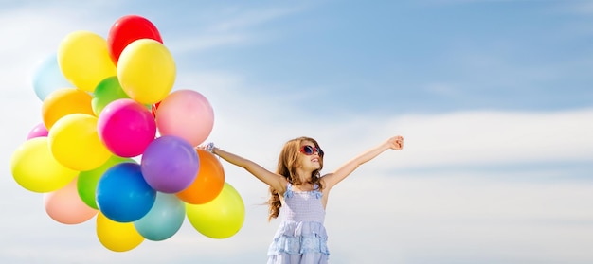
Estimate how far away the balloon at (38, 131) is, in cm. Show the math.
Edges: (27, 135), (48, 131)
Real size ≈ 18.0 cm
Apparent size = √((48 − 27)² + (135 − 131)²) = 21 px
Focal length ≈ 790 px
Distance from the camera = focal length × real size / apparent size = 790 × 18.0 / 21 = 677.1 cm
